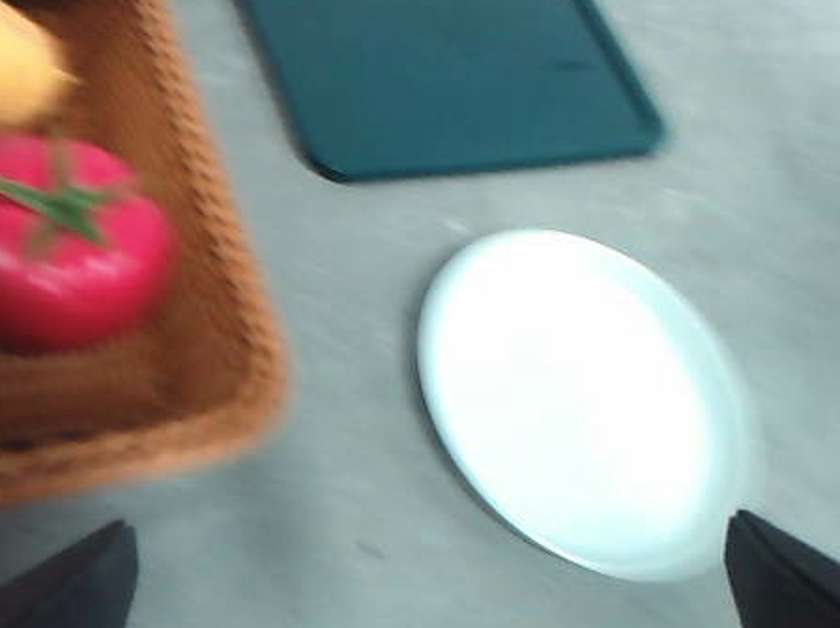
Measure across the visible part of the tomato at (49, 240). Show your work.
Physical span ≈ 7.5 cm
Opposite edges: (49, 141), (49, 348)
Apparent span = 348 − 141 = 207 px
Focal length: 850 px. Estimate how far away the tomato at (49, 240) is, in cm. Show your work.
Depth = focal length × physical span / apparent span = 850 × 7.5 / 207 = 30.8 cm
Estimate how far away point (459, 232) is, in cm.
47.1
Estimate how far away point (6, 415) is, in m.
0.324
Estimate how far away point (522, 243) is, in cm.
46.6
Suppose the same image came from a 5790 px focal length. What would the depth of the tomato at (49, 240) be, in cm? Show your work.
Depth = focal length × physical span / apparent span = 5790 × 7.5 / 207 = 209.8 cm
